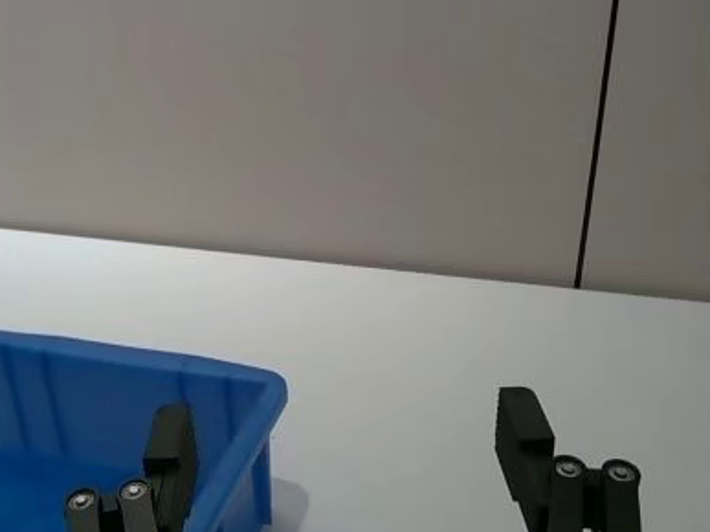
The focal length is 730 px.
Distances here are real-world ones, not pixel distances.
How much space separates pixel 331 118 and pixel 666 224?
25.9 centimetres

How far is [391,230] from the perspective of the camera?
584 millimetres

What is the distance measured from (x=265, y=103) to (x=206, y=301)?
0.525 ft

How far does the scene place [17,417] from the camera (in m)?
0.378

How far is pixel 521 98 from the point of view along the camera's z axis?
513 millimetres

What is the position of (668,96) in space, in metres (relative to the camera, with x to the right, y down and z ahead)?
(0.212, -0.115, 0.489)

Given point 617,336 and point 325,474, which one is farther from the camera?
point 617,336

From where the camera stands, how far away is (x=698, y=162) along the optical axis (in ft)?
1.654

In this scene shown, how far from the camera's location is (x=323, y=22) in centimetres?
52.0

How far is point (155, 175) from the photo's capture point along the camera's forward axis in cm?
60.7

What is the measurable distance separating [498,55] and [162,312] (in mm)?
304

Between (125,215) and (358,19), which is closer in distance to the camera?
(358,19)

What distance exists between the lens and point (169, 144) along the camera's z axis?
0.590 m

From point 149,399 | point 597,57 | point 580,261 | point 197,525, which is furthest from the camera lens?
point 580,261

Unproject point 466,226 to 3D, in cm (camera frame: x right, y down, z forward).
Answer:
(8.7, -3.1, 56.7)

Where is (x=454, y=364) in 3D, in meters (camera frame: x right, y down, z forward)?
(0.064, 0.063, 0.474)

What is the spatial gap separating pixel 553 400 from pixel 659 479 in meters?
0.075

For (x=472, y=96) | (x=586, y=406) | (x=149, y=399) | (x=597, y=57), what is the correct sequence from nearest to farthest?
(x=149, y=399)
(x=586, y=406)
(x=597, y=57)
(x=472, y=96)

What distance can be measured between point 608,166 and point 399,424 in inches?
9.67

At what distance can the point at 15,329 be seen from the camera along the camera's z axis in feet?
1.660

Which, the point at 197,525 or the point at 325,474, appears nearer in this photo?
the point at 197,525

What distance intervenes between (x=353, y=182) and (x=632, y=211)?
209mm

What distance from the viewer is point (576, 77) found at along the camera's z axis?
19.63 inches
